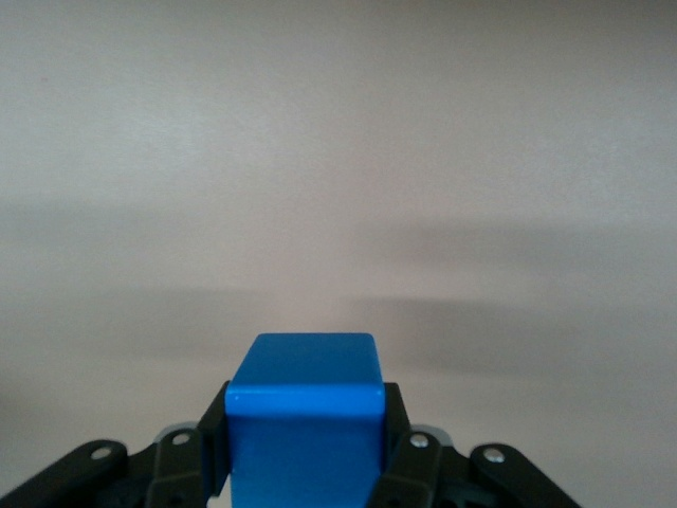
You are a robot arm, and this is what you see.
> Is point column 201, row 111 more remote from the camera than the blue block at column 303, row 418? Reply YES or NO.
YES
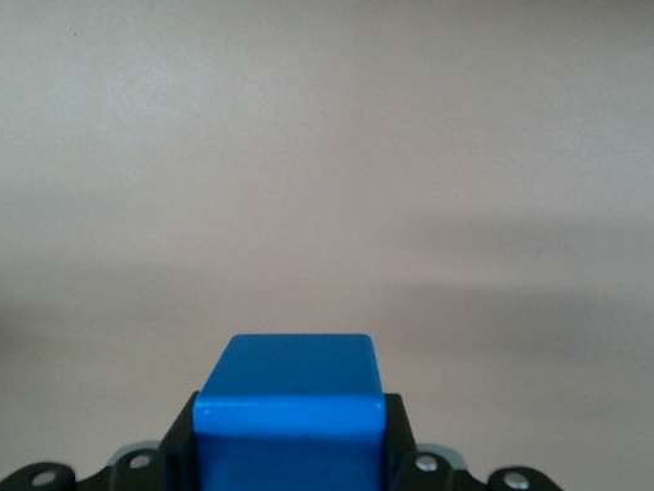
> Is point column 101, row 1 more remote from the camera than the blue cube at column 288, row 436? Reply YES or NO.
YES
